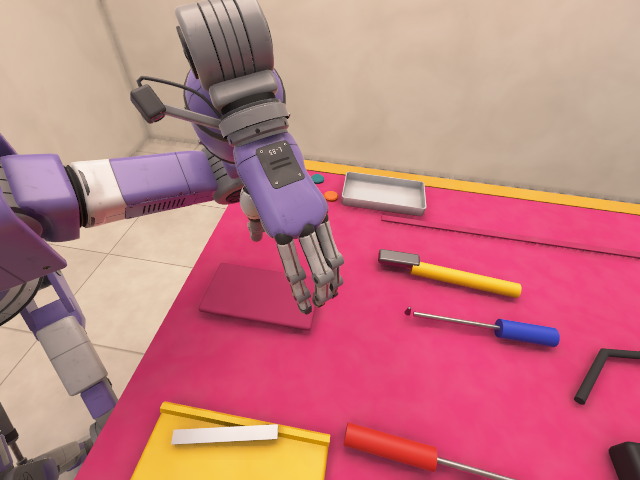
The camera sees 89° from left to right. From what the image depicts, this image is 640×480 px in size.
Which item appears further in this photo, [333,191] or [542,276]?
[333,191]

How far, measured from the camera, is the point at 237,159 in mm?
300

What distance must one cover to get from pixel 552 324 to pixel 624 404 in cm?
15.7

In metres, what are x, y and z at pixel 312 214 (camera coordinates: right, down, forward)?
(-0.007, -0.023, 0.296)

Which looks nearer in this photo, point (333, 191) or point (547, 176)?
point (333, 191)

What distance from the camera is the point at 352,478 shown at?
46.4cm

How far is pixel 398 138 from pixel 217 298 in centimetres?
179.3

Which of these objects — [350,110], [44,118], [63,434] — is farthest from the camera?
[350,110]

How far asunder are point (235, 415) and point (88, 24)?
2211 millimetres

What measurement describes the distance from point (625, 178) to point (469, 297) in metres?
2.15

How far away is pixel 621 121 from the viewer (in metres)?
1.81

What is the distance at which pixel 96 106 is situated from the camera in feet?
6.23

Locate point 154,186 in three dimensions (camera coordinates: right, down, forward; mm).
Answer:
(-232, -75, 459)

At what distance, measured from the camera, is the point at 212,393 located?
53.4cm

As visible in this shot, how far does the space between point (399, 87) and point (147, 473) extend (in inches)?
78.27

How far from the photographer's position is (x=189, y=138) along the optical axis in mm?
2360

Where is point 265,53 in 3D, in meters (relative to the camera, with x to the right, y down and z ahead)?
(-0.047, -0.160, 0.281)

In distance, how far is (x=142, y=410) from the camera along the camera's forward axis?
0.51m

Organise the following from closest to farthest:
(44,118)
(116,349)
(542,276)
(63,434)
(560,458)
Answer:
(560,458)
(542,276)
(63,434)
(116,349)
(44,118)

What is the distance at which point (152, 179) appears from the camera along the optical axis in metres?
0.46

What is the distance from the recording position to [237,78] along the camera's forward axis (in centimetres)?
28.8

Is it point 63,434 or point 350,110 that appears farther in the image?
point 350,110

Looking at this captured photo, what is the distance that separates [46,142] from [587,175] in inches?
121.56
